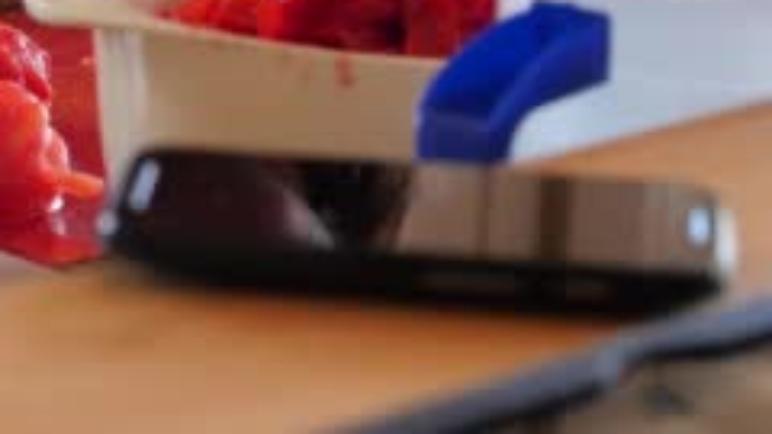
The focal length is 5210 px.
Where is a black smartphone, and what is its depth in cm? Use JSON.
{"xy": [419, 233], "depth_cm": 119.8}
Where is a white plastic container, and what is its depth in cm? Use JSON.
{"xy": [213, 62], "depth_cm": 149.3}
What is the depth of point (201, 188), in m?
1.216
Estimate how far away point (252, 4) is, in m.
1.561
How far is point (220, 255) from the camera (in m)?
1.194
